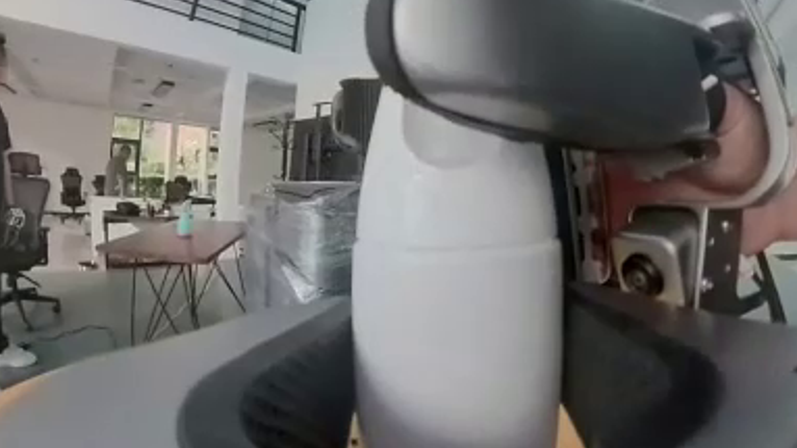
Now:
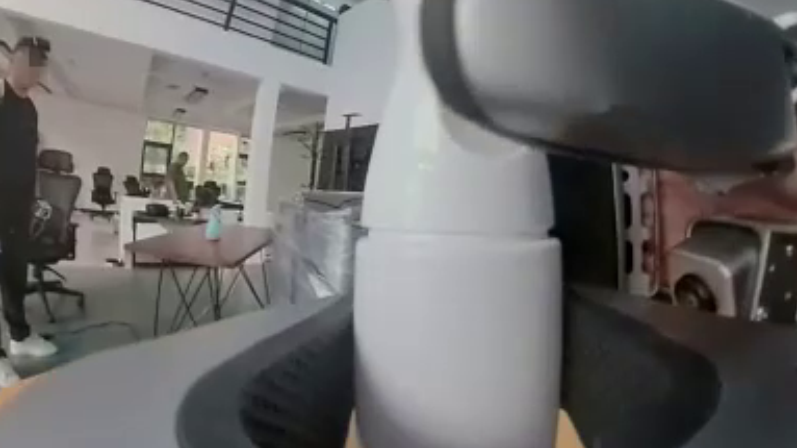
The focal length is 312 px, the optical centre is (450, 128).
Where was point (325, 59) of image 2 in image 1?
[294, 46]
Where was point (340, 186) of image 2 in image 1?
[312, 176]
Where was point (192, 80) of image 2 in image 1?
[158, 73]
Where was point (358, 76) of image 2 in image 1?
[328, 63]
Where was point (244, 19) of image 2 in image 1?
[210, 9]
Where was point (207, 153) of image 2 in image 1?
[176, 147]
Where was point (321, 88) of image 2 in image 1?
[290, 76]
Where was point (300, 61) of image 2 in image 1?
[268, 49]
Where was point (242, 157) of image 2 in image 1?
[212, 150]
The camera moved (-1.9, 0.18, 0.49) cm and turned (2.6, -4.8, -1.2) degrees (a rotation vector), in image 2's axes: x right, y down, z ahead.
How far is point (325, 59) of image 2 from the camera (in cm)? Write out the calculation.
Match in image 1: (294, 46)
Lens distortion: too large to triangulate
Depth by eye ≈ 578.2 cm
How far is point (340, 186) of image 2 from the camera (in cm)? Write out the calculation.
Match in image 1: (312, 176)
Lens distortion: small
Without the rotation = (312, 176) rotated by (-2.6, 4.8, 1.2) degrees = (340, 186)
Shift in x = 340 - 340 = 0 px, too small to triangulate
Depth by eye ≈ 386.2 cm
